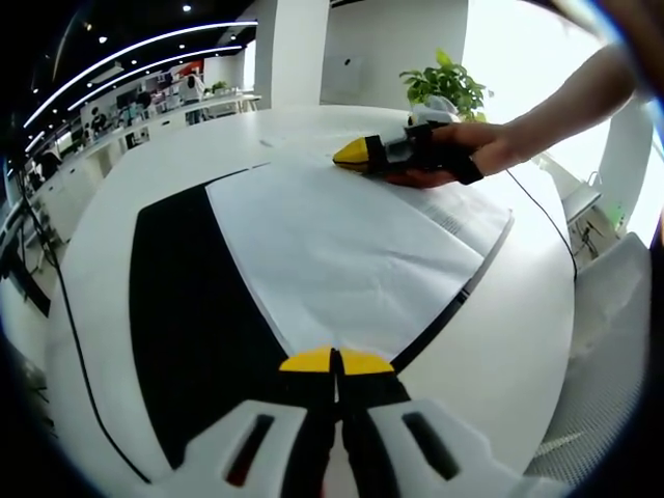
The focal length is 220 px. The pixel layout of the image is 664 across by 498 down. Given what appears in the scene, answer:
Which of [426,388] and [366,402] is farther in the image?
[426,388]

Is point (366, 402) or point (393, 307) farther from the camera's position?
point (393, 307)

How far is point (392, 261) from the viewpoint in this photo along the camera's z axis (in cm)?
17.8

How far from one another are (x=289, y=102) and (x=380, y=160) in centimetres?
281.5

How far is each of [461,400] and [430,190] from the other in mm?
261

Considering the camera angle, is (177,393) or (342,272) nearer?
(177,393)

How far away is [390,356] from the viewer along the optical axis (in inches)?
4.82

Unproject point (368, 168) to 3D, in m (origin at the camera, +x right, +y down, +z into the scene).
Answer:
(0.045, -0.108, 0.279)

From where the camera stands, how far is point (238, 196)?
9.56 inches

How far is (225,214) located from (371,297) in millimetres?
176

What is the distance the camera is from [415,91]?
688 millimetres

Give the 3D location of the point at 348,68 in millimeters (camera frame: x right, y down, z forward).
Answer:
(193, -2698, 2459)

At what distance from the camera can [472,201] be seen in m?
0.274

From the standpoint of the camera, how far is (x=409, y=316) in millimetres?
143

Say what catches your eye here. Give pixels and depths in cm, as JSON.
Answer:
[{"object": "potted plant", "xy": [446, 87], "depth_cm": 59.0}]

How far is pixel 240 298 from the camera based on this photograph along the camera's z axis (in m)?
0.146

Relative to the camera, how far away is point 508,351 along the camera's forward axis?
0.122m

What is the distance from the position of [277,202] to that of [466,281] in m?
0.208
